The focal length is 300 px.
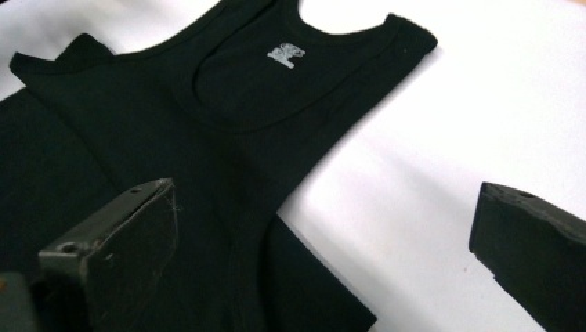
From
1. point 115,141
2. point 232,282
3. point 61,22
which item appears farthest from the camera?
point 61,22

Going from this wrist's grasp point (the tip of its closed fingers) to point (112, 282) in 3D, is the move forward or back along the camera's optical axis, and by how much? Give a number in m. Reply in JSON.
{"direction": "back", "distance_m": 0.053}

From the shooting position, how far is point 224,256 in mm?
175

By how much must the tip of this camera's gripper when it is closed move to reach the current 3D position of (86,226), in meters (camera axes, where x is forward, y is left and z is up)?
(-0.049, 0.053, -0.006)

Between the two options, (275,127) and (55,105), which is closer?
(275,127)

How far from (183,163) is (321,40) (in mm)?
159

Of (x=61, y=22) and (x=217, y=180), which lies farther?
(x=61, y=22)

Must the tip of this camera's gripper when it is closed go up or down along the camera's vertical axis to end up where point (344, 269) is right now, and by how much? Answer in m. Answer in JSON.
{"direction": "down", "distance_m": 0.052}

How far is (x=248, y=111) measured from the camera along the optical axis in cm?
23.7

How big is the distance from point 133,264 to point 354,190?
14.7 centimetres

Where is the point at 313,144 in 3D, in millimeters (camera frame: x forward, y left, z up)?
(211, -14, 15)

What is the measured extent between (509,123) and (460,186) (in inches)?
2.36

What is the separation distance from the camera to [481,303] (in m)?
0.150

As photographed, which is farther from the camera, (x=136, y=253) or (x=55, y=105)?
(x=55, y=105)

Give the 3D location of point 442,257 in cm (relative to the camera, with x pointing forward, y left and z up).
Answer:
(16.4, -8.2, -5.0)

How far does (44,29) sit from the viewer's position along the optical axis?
1.196 ft

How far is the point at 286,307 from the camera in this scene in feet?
0.523

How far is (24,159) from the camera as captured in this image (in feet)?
0.818

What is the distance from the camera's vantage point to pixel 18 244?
211mm

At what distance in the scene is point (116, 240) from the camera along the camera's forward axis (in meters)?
0.061

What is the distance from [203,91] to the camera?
25.7cm

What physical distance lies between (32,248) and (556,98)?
1.227 ft

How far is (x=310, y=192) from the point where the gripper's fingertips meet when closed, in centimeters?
8.5

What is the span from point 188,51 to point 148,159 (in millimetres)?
122

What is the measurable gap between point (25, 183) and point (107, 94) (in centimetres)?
9.6

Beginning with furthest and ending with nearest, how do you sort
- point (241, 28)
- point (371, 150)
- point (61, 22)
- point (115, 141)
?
point (61, 22), point (241, 28), point (115, 141), point (371, 150)

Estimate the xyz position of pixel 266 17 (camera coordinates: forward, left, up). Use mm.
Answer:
(294, 26, 146)
